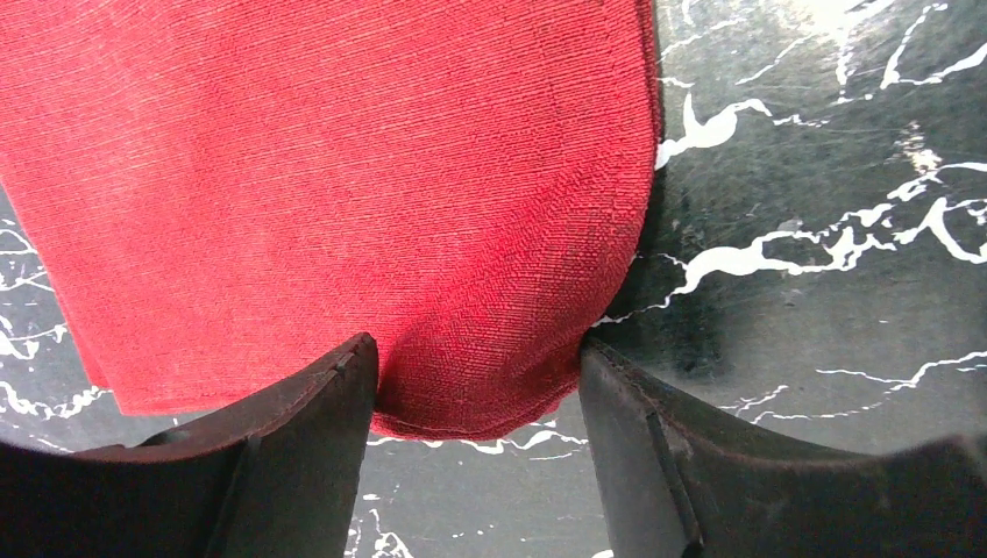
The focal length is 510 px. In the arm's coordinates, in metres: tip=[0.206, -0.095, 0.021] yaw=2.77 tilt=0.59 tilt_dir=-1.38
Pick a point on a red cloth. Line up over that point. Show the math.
Red cloth: at (303, 171)
Spot straight below the gripper: (476, 343)
Offset right in the image ≈ -0.060 m
Offset up in the image ≈ 0.046 m
Image right, in the arm's axes = (cos(yaw), sin(yaw)) = (cos(2.77), sin(2.77)) = (-0.932, 0.363)
Image up, in the arm's axes = (-sin(yaw), cos(yaw)) = (-0.363, -0.932)
Move = offset right × image right + offset up × image up = -0.060 × (-0.932, 0.363) + 0.046 × (-0.363, -0.932) = (0.039, -0.065) m
New position = tip + move = (0.206, -0.095) + (0.039, -0.065) = (0.245, -0.160) m
Distance to move = √(0.039² + (-0.065)²) = 0.076 m
Already lined up (within 0.02 m)? 0.076 ≥ 0.02, so no
